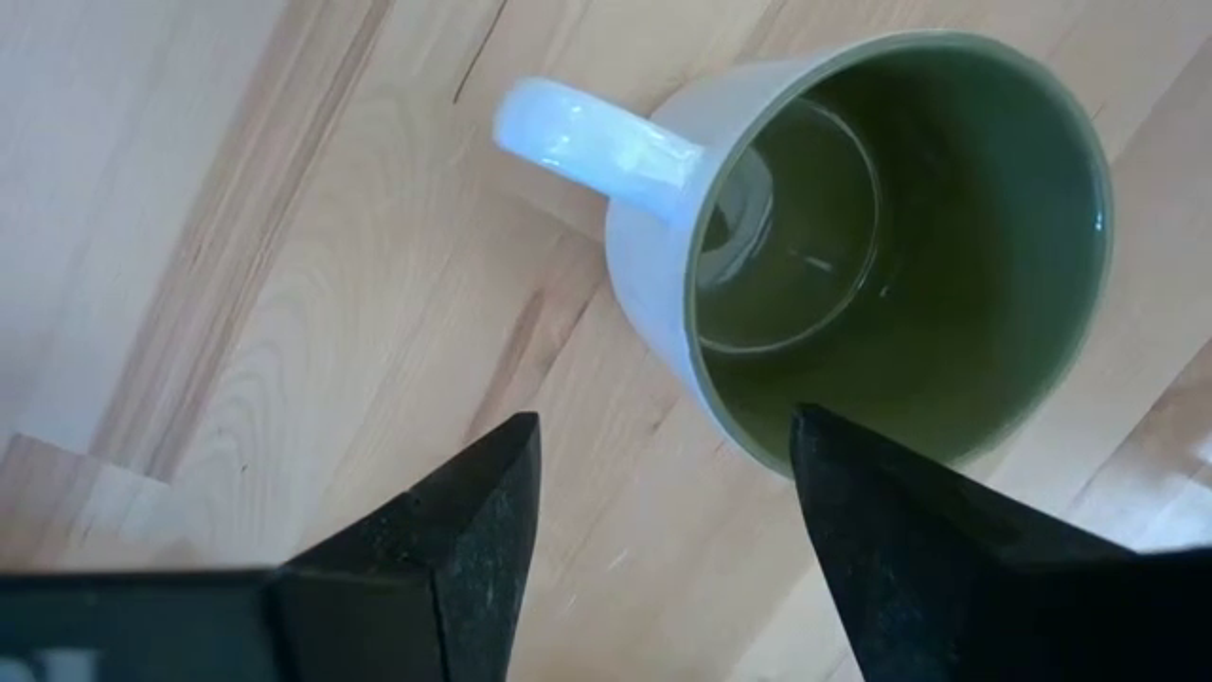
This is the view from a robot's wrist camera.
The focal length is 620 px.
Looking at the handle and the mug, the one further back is the mug.
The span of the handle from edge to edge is 1.6 cm.
